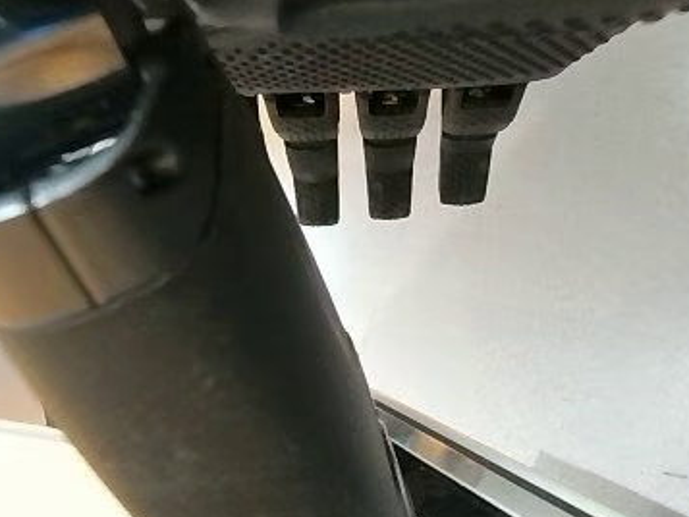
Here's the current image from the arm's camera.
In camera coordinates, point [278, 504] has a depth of 6.9 cm.
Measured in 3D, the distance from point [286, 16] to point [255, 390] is 3.7 cm.
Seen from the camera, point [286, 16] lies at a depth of 5.7 cm.
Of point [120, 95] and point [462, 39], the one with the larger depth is point [462, 39].
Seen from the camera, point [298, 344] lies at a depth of 6.4 cm.
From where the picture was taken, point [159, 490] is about 6.5 cm away.
